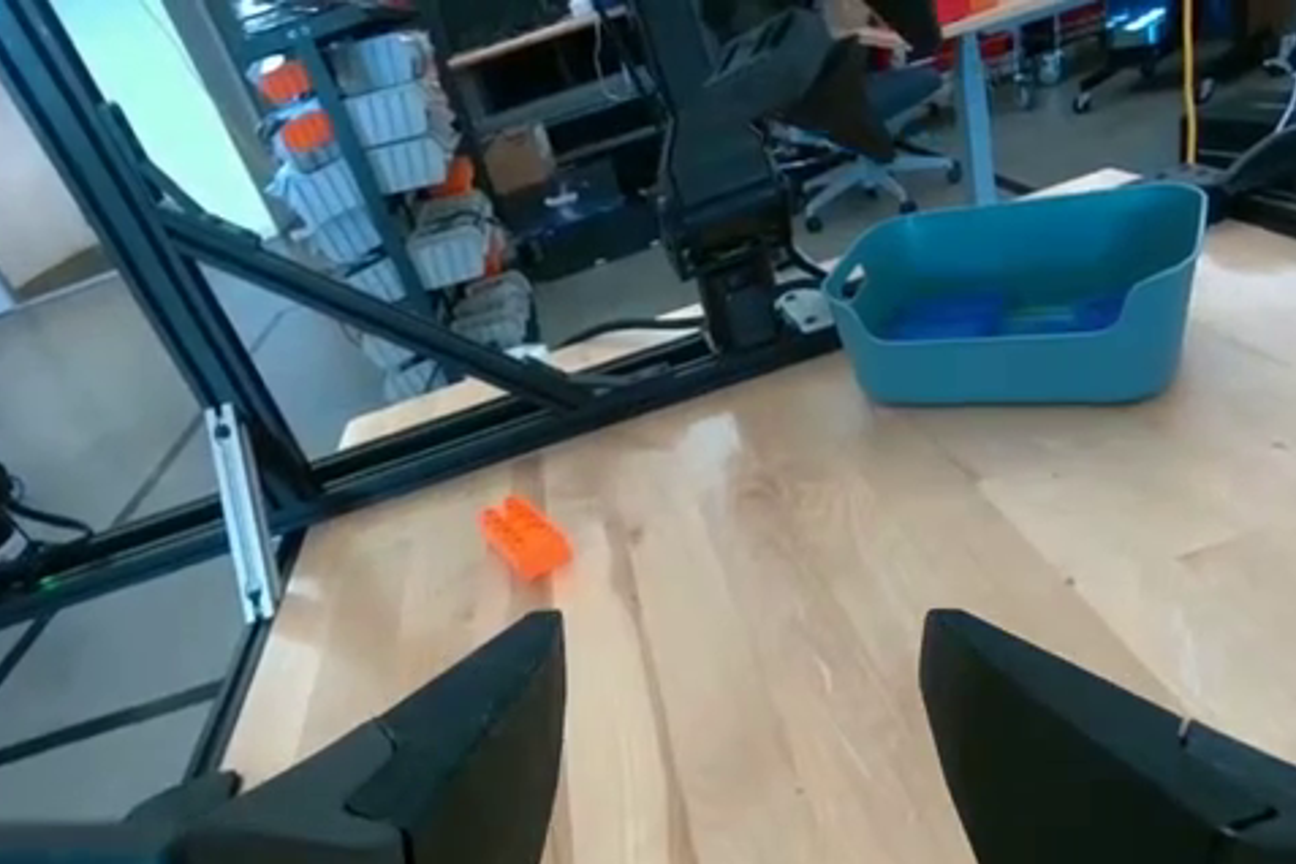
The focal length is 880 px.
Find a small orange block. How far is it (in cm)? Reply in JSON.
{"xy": [525, 539], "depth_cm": 50.8}
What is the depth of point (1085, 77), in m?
4.02
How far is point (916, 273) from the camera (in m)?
0.60
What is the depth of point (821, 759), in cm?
34.1
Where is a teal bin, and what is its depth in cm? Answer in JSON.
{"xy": [1009, 302], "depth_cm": 58.9}
